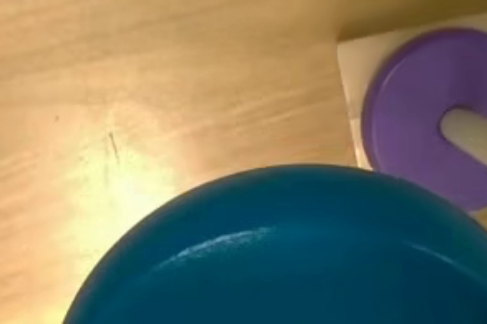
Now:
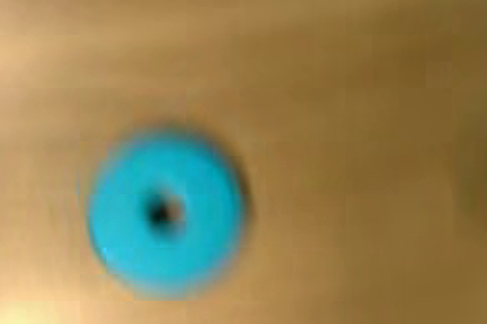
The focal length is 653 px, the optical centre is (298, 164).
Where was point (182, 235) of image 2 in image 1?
out of view
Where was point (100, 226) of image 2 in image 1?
out of view
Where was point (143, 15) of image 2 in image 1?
out of view
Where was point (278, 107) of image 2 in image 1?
out of view
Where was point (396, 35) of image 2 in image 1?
out of view
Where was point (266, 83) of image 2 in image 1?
out of view
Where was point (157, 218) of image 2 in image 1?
out of view
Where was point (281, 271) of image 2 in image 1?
out of view
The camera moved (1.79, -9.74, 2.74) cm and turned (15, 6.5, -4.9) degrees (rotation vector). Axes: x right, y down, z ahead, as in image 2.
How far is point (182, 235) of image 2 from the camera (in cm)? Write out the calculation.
Match in image 1: out of view, so can't triangulate
Estimated depth ≈ 25.6 cm
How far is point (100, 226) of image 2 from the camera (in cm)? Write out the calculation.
Match in image 1: out of view, so can't triangulate
Estimated depth ≈ 25.2 cm
